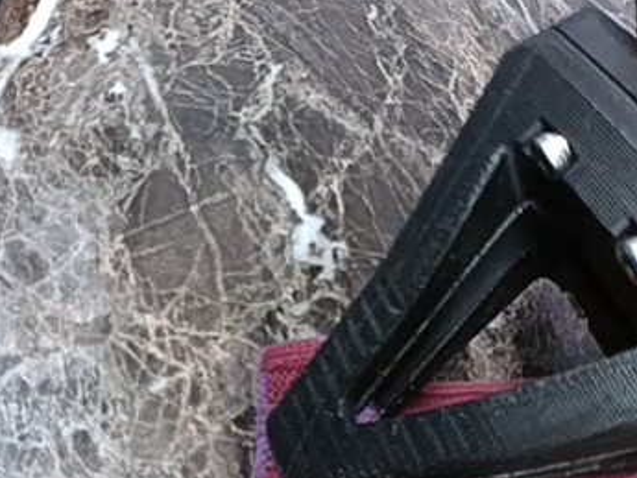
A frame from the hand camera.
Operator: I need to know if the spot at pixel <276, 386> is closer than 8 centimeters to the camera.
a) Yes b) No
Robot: b) No
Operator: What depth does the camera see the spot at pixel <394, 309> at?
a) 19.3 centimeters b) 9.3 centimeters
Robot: b) 9.3 centimeters
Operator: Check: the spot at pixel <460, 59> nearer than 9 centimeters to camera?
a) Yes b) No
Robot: b) No
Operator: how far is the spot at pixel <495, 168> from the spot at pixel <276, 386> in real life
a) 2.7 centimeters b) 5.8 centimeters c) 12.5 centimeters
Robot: b) 5.8 centimeters
